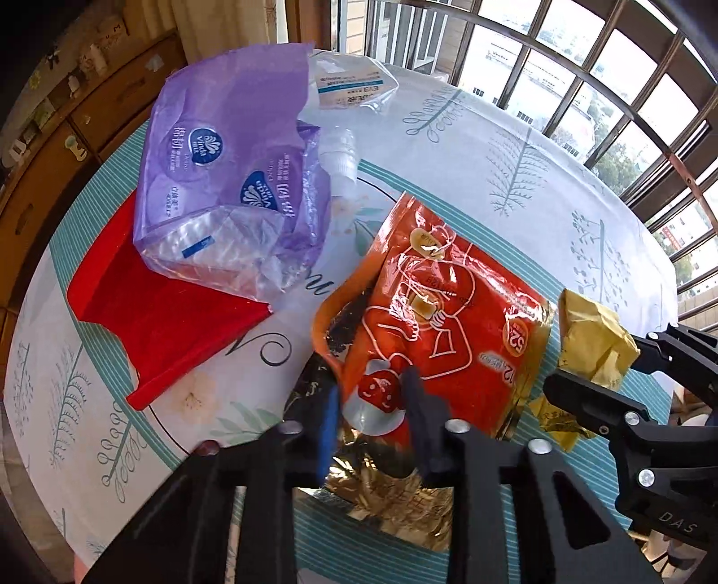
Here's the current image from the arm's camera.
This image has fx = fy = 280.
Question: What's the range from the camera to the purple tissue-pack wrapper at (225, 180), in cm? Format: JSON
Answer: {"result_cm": 11.4}

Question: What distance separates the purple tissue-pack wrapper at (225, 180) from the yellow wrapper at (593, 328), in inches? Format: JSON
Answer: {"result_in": 8.0}

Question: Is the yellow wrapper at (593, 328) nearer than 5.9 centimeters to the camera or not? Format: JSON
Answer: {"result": false}

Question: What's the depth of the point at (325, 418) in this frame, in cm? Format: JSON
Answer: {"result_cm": 8.3}

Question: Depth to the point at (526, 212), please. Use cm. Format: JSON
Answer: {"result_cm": 18.0}

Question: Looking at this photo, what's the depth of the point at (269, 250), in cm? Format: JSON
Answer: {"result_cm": 11.7}

